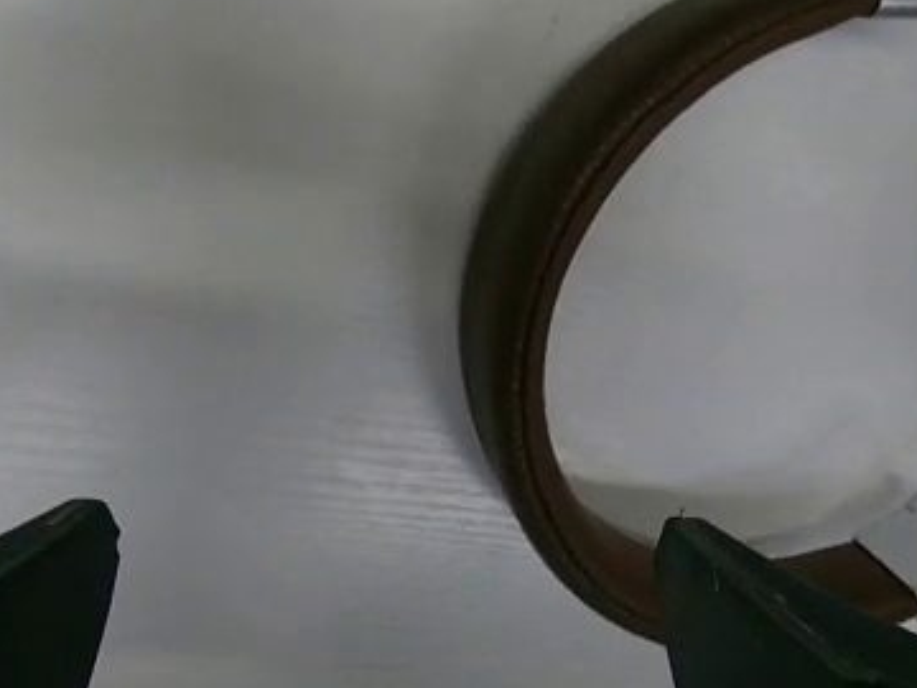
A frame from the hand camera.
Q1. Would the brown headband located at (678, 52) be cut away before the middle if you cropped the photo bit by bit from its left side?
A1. No.

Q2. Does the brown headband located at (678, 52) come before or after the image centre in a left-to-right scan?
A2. After.

